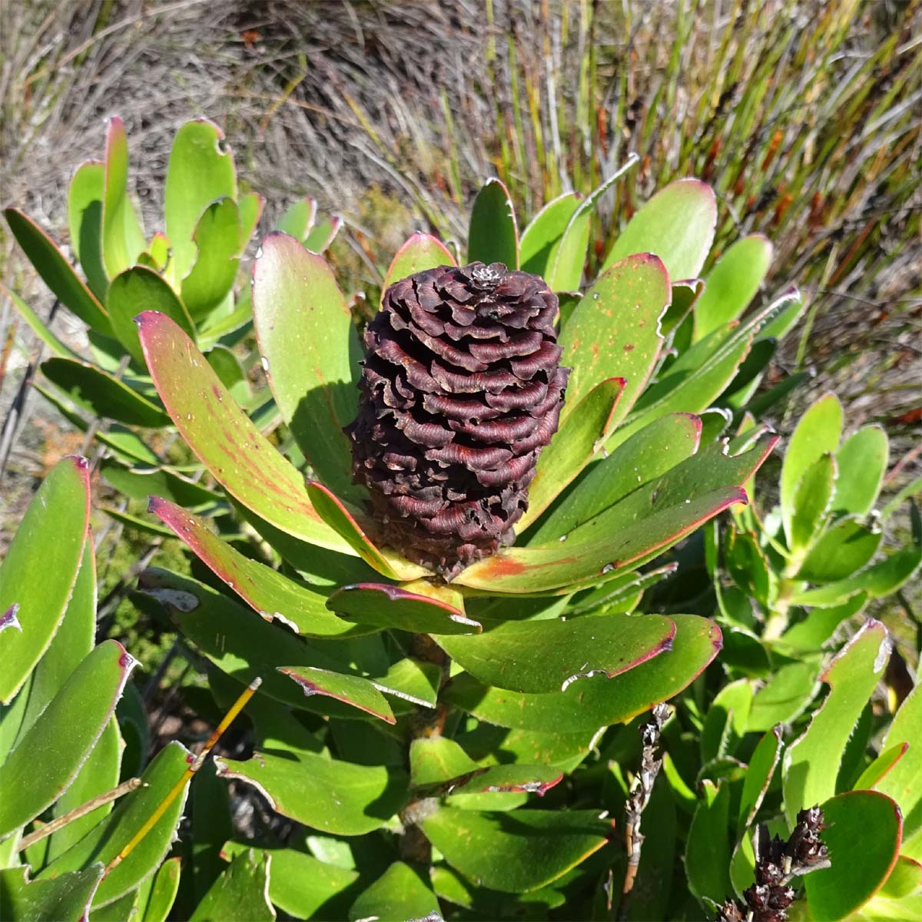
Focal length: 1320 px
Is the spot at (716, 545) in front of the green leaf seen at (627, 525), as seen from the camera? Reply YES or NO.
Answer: NO.
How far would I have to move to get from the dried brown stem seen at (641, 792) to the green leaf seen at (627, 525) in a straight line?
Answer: Around 4.4 centimeters.
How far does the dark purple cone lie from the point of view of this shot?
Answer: Around 21.4 centimeters.
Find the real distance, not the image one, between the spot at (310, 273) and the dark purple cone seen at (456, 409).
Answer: Around 4.6 centimeters.
